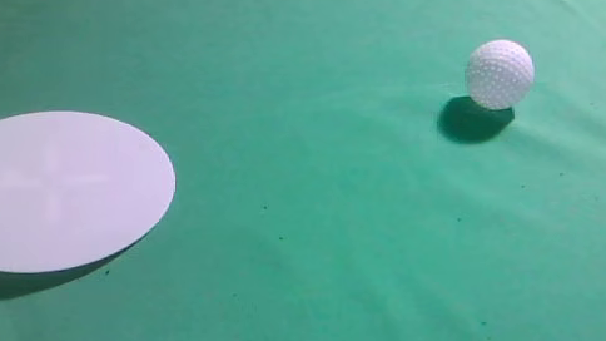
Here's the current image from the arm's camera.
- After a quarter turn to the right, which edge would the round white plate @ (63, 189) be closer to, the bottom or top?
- Top
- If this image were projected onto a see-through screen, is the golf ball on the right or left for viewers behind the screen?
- Left
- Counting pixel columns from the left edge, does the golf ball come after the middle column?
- Yes
